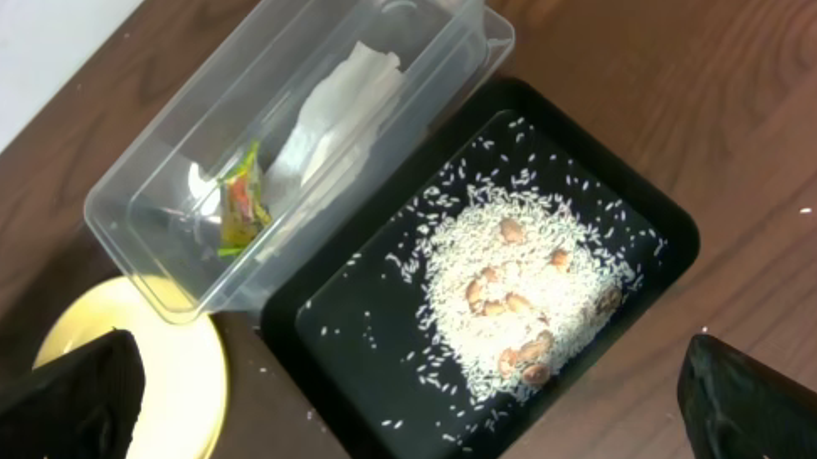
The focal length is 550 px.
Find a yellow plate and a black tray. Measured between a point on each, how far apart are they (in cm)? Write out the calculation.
Yellow plate: pixel (185, 367), depth ≈ 44.4 cm
Black tray: pixel (347, 300), depth ≈ 42.8 cm
Offset across the image ≈ 14.6 cm
Depth offset = 44.4 - 42.8 = 1.6 cm
Total distance = √(offset across the image² + depth offset²) = √(14.6² + 1.6²) = 14.7 cm
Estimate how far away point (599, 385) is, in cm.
37.0
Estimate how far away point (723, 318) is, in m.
0.363
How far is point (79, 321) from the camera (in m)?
0.478
